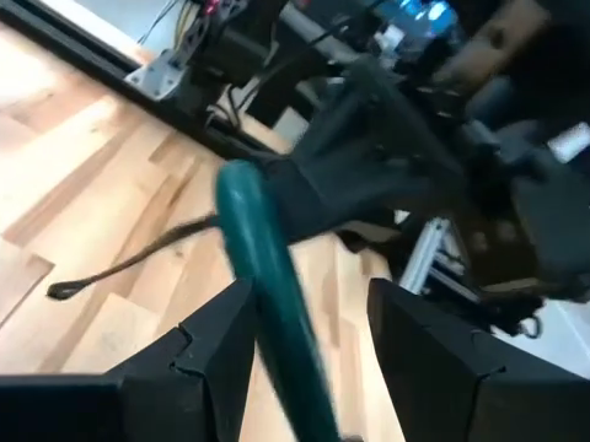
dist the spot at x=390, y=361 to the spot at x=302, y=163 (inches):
3
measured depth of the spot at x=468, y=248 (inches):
7
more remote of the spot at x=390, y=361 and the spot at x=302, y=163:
spot at x=302, y=163
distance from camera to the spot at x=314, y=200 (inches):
5
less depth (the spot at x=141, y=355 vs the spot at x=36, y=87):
spot at x=141, y=355
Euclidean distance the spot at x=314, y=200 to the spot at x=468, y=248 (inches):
4
